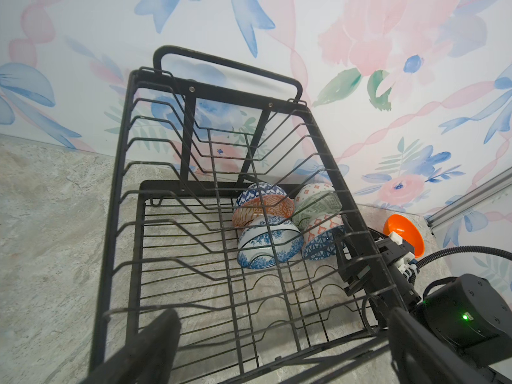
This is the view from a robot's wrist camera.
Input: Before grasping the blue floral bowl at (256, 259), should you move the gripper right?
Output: no
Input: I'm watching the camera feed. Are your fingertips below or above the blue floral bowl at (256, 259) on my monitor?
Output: below
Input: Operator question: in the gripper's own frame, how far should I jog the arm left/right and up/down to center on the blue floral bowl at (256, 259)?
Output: 4.7 cm left, 17.8 cm down
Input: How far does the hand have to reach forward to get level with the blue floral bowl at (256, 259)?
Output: 23.8 cm
